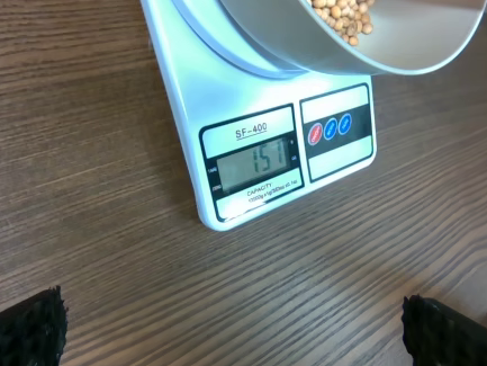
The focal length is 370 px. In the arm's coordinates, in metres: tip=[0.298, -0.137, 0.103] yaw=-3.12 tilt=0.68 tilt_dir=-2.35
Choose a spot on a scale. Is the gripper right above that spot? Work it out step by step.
Scale: at (277, 124)
Where the gripper would land: (132, 244)
Gap right in the image ≈ 0.079 m
Gap up in the image ≈ 0.068 m
Image right, in the arm's axes = (cos(yaw), sin(yaw)) = (cos(-3.12), sin(-3.12)) = (-1.000, -0.022)
Image up, in the arm's axes = (-sin(yaw), cos(yaw)) = (0.022, -1.000)
Move = gap right × image right + gap up × image up = 0.079 × (-1.000, -0.022) + 0.068 × (0.022, -1.000) = (-0.078, -0.070) m
New position = tip + move = (0.298, -0.137) + (-0.078, -0.070) = (0.220, -0.207) m
Distance to move = √((-0.078)² + (-0.070)²) = 0.105 m
Lined up (within 0.02 m)? 0.105 ≥ 0.02, so no
